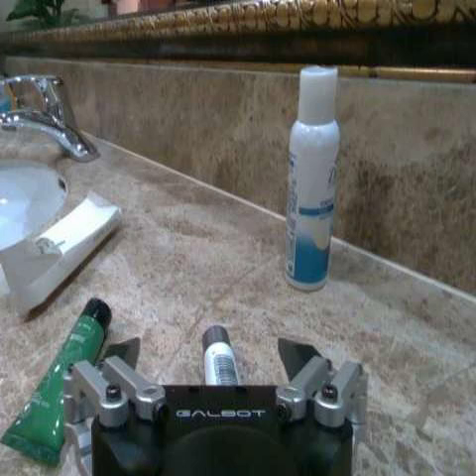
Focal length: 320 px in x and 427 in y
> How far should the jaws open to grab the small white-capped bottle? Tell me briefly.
The small white-capped bottle has a width of 3.6 cm.
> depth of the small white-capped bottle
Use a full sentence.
In camera coordinates, the small white-capped bottle has a depth of 25.5 cm.
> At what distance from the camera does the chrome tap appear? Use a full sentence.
The z-distance from the camera to the chrome tap is 62.4 cm.
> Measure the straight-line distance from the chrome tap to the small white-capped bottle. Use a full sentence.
The estimated distance from the small white-capped bottle to the chrome tap is 54.2 cm.
